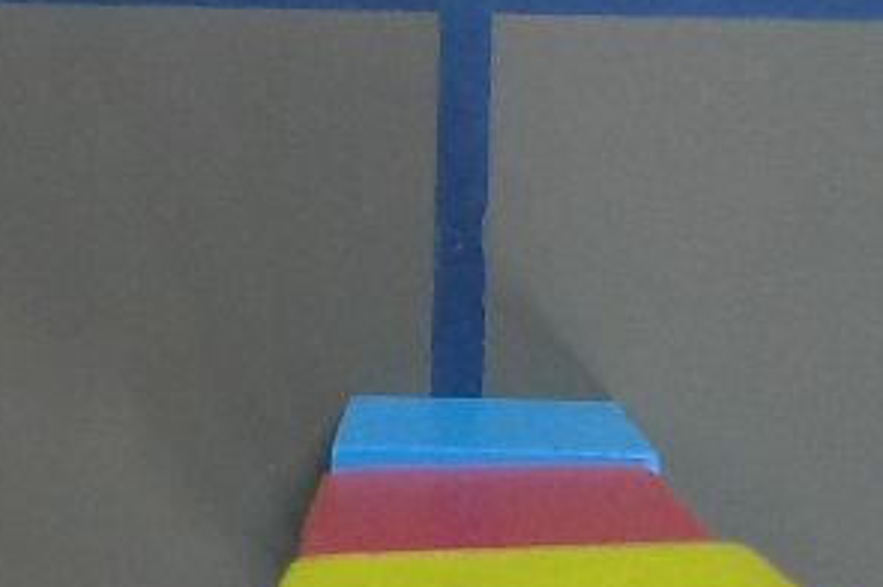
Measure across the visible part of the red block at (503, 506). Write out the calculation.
Real size ≈ 5.0 cm
Opposite edges: (308, 514), (679, 499)
Size in the image = √((679 − 308)² + (514 − 499)²) = 371 px
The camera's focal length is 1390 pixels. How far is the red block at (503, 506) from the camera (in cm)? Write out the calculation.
Distance from the camera = focal length × real size ÷ size in the image = 1390 × 5.0 ÷ 371 = 18.7 cm
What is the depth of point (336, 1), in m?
0.261
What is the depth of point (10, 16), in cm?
26.2
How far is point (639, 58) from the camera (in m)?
0.260
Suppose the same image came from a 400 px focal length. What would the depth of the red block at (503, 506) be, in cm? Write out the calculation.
Distance from the camera = focal length × real size ÷ size in the image = 400 × 5.0 ÷ 371 = 5.4 cm
